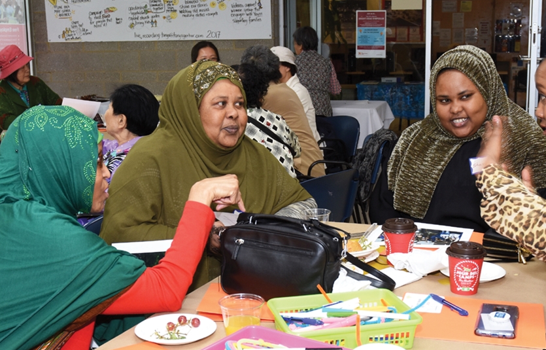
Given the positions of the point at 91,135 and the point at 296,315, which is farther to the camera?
the point at 91,135

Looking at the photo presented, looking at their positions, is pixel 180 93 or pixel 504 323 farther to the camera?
pixel 180 93

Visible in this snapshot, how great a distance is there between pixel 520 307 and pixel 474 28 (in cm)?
532

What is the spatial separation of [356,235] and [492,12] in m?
4.78

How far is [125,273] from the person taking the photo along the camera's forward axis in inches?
61.4

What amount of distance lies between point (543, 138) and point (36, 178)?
199 cm

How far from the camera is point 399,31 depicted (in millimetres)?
6697

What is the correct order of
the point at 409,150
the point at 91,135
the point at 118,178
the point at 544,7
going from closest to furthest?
the point at 91,135 → the point at 118,178 → the point at 409,150 → the point at 544,7

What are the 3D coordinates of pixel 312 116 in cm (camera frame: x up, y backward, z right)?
(46, -519, 31)

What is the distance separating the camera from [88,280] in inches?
59.0

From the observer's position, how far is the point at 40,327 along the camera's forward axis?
148 cm

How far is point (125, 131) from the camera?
3689 mm

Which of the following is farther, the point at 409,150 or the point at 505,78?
the point at 505,78

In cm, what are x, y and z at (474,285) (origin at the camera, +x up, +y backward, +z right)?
(-29, -172, 54)

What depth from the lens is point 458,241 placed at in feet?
6.30

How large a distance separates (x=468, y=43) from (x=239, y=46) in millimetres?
2323

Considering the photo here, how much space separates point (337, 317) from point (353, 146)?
3876 mm

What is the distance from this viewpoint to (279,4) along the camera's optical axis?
6.83 metres

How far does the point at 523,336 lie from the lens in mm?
1431

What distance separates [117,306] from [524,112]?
6.43 ft

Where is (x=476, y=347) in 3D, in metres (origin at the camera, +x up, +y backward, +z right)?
(-0.37, -1.40, 0.44)

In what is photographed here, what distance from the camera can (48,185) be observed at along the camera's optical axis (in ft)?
5.39

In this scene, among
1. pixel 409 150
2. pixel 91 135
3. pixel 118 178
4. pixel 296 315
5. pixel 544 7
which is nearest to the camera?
pixel 296 315
